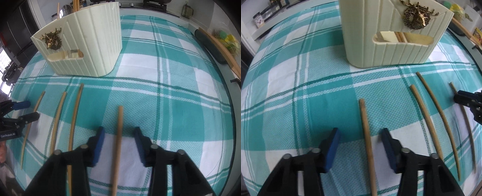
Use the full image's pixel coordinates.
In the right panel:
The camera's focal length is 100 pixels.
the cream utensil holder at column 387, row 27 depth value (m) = 0.093
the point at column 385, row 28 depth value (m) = 0.094
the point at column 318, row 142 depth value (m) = 0.114
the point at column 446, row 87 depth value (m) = 0.150
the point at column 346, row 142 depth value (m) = 0.115
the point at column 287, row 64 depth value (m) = 0.167
